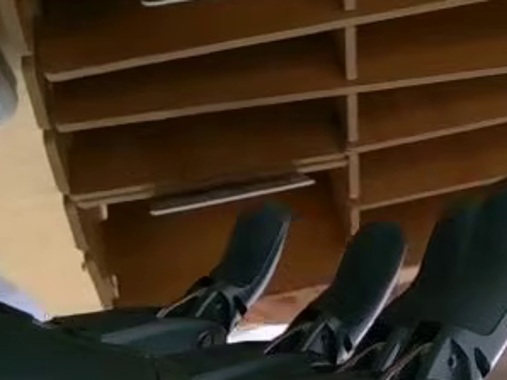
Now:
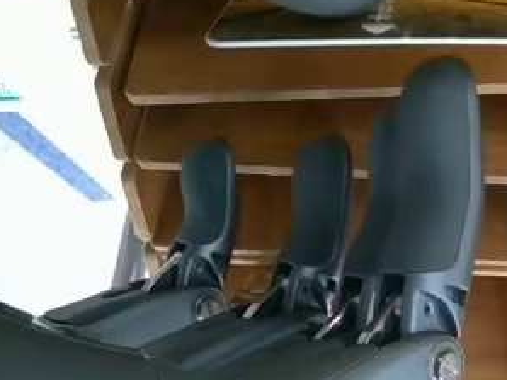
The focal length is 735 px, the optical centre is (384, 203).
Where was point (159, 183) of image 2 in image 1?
[69, 141]
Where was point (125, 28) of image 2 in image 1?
[30, 26]
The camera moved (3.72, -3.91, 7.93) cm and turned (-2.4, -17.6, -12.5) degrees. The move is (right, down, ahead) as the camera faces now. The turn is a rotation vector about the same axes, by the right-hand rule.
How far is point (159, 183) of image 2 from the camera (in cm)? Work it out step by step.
Same point in image 1: (69, 141)
Lens distortion: small
Without the rotation = (69, 141) rotated by (2.4, 17.6, 12.5) degrees = (331, 77)
Disparity in x = 331 - 159 = 172 px
Pixels from centre = 331 - 384 = -53 px
Depth = (focal length * move right - pixels from centre * move ahead) / disparity = (735 * 3.72 - (-53) * 7.93) / 172 = (2734.2 - (-420.29)) / 172 = 3154.49 / 172 = 18.3 cm
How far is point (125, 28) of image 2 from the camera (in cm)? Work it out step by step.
Same point in image 1: (30, 26)
Lens distortion: small
Without the rotation = (30, 26) rotated by (2.4, 17.6, 12.5) degrees = (320, -35)
Disparity in x = 320 - 125 = 195 px
Pixels from centre = 320 - 384 = -64 px
Depth = (focal length * move right - pixels from centre * move ahead) / disparity = (735 * 3.72 - (-64) * 7.93) / 195 = (2734.2 - (-507.52)) / 195 = 3241.72 / 195 = 16.6 cm
